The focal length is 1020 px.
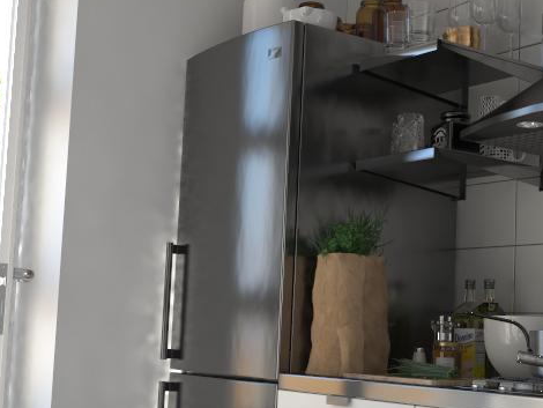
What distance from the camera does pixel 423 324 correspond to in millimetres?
3018

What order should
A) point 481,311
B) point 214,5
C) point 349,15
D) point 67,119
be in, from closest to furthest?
point 481,311 < point 67,119 < point 214,5 < point 349,15

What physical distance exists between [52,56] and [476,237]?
4.66 feet

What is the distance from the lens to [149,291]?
3.15 metres

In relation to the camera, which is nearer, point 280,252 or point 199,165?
point 280,252

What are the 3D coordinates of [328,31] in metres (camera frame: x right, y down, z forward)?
(0.16, -0.48, 2.89)

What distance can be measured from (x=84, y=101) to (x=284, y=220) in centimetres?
76

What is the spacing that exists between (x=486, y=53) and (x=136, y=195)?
3.70ft

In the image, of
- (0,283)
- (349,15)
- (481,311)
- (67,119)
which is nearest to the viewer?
(0,283)

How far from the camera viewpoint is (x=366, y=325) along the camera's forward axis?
2693 millimetres

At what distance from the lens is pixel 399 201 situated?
300cm

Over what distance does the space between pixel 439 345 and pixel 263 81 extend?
34.4 inches

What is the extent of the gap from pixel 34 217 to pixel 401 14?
1280mm

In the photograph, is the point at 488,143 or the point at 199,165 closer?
the point at 488,143

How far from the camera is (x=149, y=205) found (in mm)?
3174

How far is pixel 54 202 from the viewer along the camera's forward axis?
3.07m

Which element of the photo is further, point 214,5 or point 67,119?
point 214,5

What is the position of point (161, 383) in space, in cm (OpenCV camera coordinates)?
(-34, 55, 311)

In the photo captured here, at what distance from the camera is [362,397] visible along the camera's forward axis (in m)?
2.42

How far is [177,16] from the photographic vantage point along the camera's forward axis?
3.29m

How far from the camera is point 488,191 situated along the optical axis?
305 cm

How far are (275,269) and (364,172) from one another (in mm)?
409

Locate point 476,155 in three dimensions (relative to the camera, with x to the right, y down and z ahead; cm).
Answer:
(54, -13, 272)
